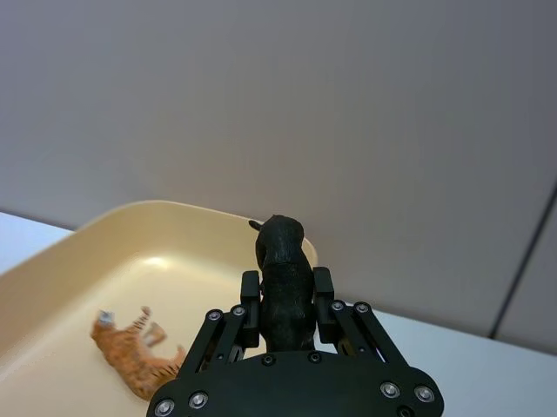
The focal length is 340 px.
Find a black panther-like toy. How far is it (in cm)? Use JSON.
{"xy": [284, 279], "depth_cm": 15.8}
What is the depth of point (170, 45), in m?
0.301
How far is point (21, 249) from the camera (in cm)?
46.4
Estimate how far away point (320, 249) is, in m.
0.354
